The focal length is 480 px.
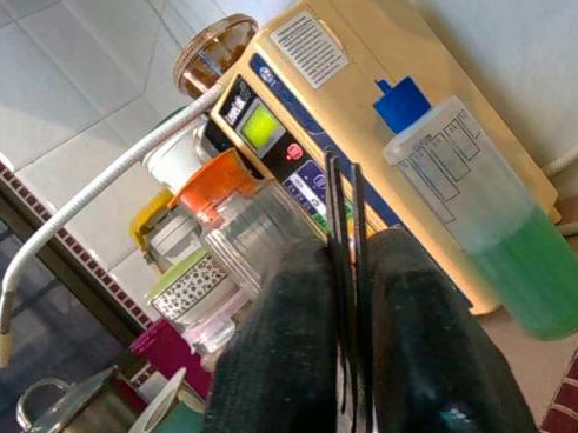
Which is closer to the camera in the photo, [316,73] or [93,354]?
[316,73]

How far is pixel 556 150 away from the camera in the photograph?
0.41m

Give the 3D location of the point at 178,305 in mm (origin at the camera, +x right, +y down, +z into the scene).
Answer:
(-110, 89, 474)

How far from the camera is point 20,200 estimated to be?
0.84 m

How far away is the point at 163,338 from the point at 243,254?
36.1 cm

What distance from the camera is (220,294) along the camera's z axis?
472 mm

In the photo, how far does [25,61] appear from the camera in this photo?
2.895ft

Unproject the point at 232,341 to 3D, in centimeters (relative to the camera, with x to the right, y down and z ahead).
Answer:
(-0.8, 1.8, 6.6)

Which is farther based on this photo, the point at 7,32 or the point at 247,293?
the point at 7,32

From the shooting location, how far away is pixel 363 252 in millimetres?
76

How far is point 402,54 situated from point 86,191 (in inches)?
13.12

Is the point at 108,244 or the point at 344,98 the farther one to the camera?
the point at 108,244

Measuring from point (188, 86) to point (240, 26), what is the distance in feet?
0.28

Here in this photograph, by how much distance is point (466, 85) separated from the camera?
1.304 feet

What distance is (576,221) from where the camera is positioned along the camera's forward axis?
377 millimetres

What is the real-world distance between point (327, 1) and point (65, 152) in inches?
26.50

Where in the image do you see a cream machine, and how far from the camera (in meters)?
[329,81], 0.337 meters

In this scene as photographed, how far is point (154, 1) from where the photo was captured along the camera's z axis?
77.7cm
